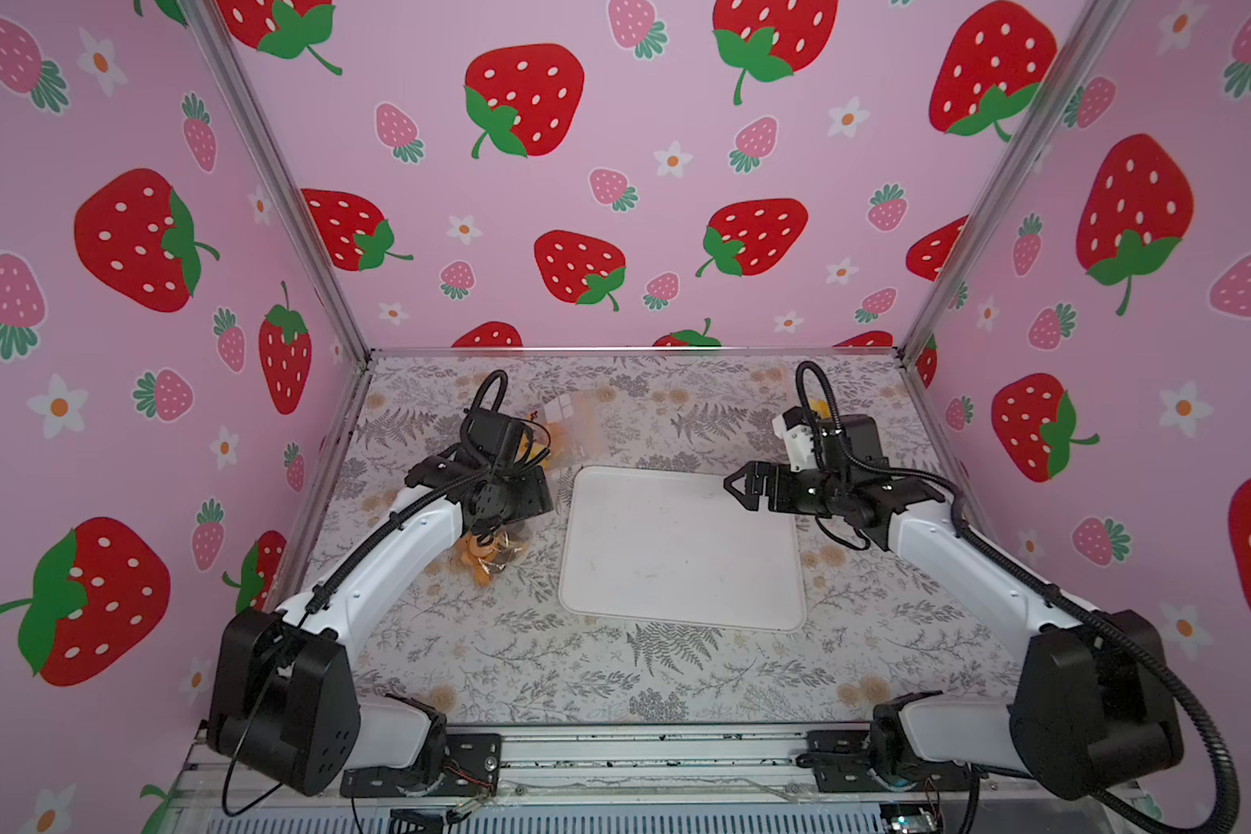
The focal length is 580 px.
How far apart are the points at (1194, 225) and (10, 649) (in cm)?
132.0
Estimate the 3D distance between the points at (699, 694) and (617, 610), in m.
0.16
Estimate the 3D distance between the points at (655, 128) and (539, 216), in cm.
25.4
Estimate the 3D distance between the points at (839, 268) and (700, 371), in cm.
33.5
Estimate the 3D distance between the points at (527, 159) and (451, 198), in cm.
15.4
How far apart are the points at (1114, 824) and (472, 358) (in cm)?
122.7
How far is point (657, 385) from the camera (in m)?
1.19
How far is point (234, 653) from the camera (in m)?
0.42
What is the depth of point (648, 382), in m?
1.19
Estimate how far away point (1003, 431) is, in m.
0.98
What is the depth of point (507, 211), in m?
1.03
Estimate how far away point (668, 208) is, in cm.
102.2
